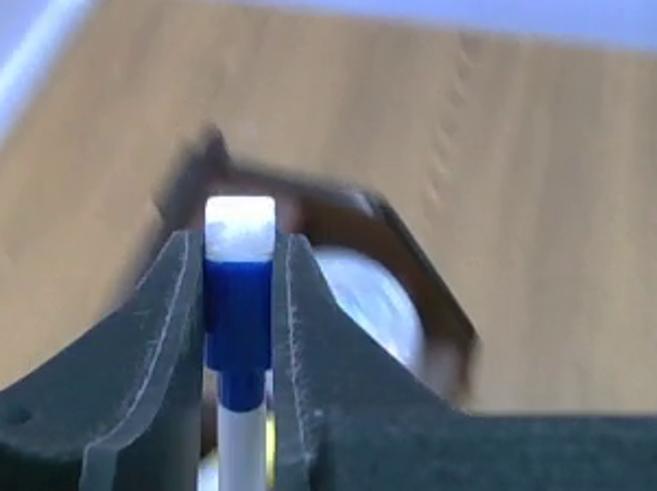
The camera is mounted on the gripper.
So how far away from us is the spot at <75, 171> in this picture (centimetres)? Roughly is fine. around 54 centimetres
Give me the range from the camera to the spot at <25, 406>. Use centimetres. Roughly is fine. around 8 centimetres
How far does the spot at <348, 337> lie from the point of view of this shot (centimetres)? Roughly is fine. around 10 centimetres
what is distance of the spot at <577, 356> to the camera
Use centimetres. Roughly is fine. around 45 centimetres
Need the farther of the spot at <317, 219> and the spot at <566, 12> from the camera. the spot at <566, 12>
Quick one: depth of the spot at <180, 27> (centimetres)? Roughly is fine. around 62 centimetres
